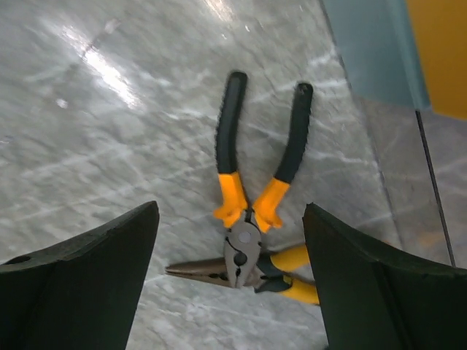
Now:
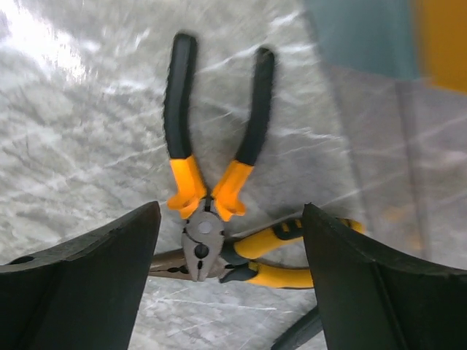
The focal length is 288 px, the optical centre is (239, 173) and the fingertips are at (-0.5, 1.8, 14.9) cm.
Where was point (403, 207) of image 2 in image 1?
[437, 233]
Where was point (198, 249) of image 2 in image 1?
[237, 257]
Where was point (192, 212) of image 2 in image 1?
[234, 221]
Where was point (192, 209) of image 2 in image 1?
[234, 219]
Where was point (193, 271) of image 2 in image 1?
[231, 278]
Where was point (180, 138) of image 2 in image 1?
[228, 156]
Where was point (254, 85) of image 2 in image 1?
[292, 113]
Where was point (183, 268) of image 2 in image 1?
[223, 275]
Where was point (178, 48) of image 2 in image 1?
[231, 83]
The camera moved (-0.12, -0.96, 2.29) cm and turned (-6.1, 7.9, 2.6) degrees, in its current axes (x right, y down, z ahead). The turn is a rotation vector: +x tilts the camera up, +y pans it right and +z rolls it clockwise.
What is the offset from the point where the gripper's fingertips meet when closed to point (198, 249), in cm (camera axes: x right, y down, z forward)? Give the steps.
In image 1: (237, 257)
Lens distortion: small
Without the rotation = (237, 257) rotated by (6.1, -7.9, -2.6) degrees = (201, 226)
Shift in y = 226 - 249 = -23 px
Pixels from centre = 226 - 173 = 53 px
Depth = (focal length * move down - pixels from centre * move ahead) / shift = (288 * (-0.96) - 53 * 2.29) / (-23) = (-276.48 - 121.37) / (-23) = -397.85 / (-23) = 17.3 cm
Right of the camera = (x - centre x) * depth / focal length = (198 - 239) * 17.3 / 288 = -2.5 cm
Down from the camera = (y - centre y) * depth / focal length = (249 - 173) * 17.3 / 288 = 4.6 cm
Offset = (right, down, depth) - fingertips = (-2.5, 4.6, 17.3) - (-0.5, 1.8, 14.9) = (-2.0, 2.8, 2.4) cm
Between the fingers? no
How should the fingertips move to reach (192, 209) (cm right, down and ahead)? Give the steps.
In image 1: (234, 219)
Lens distortion: small
Without the rotation = (234, 219) rotated by (6.1, -7.9, -2.6) degrees = (196, 189)
Shift in y = 189 - 209 = -20 px
Pixels from centre = 189 - 173 = 16 px
Depth = (focal length * move down - pixels from centre * move ahead) / shift = (288 * (-0.96) - 16 * 2.29) / (-20) = (-276.48 - 36.64) / (-20) = -313.12 / (-20) = 15.7 cm
Right of the camera = (x - centre x) * depth / focal length = (192 - 239) * 15.7 / 288 = -2.6 cm
Down from the camera = (y - centre y) * depth / focal length = (209 - 173) * 15.7 / 288 = 2.0 cm
Offset = (right, down, depth) - fingertips = (-2.6, 2.0, 15.7) - (-0.5, 1.8, 14.9) = (-2.1, 0.2, 0.8) cm
Between the fingers? maybe
